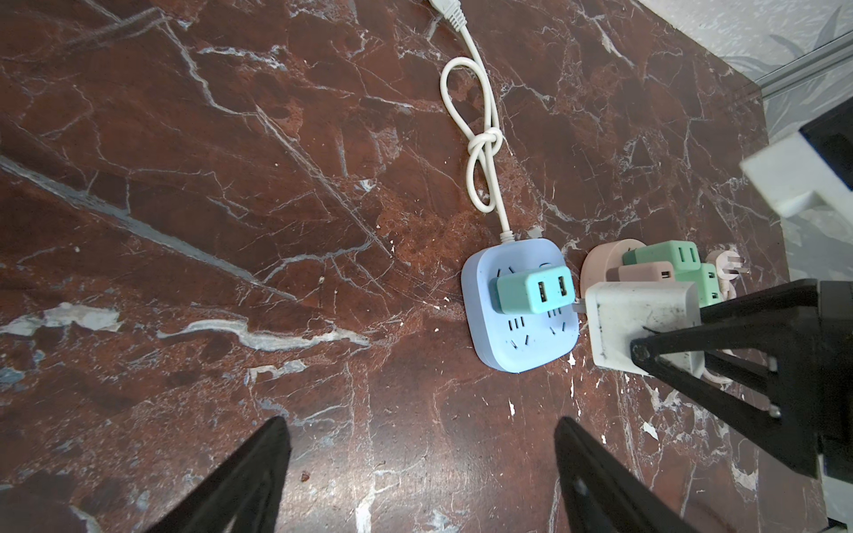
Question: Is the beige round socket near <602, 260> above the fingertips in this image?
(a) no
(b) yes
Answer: b

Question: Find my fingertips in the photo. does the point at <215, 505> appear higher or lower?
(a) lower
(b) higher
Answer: a

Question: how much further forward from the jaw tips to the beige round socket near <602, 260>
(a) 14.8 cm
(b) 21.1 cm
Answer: b

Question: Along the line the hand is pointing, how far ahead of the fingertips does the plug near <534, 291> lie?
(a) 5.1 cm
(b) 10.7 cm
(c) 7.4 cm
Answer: b

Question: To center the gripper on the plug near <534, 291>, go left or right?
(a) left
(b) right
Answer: b

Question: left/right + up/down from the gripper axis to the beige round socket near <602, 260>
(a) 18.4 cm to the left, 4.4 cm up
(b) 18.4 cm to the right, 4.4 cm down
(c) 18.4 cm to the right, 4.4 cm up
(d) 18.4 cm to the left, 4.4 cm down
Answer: b

